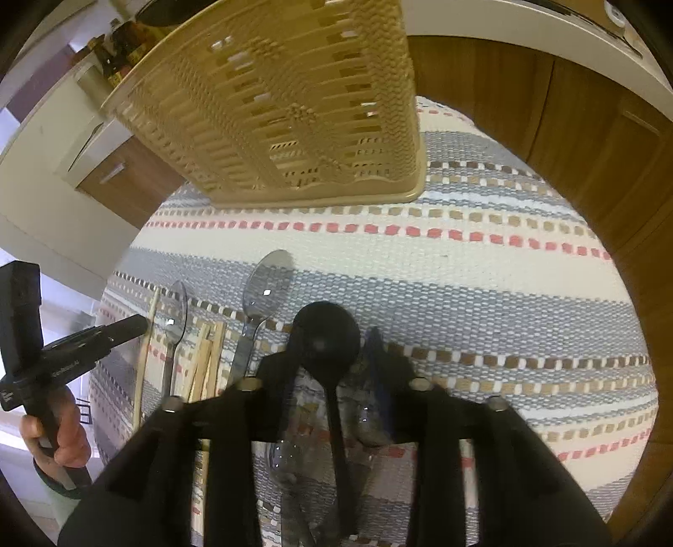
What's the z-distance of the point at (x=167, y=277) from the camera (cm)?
around 20.9 centimeters
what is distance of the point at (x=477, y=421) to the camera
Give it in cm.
around 6.1 centimeters
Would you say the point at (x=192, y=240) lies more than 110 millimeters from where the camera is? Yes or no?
yes
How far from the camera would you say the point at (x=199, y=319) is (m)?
around 0.179 meters
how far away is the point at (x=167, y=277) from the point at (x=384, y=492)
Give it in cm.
around 24.4 centimeters
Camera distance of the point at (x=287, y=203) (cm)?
around 18.3 centimeters
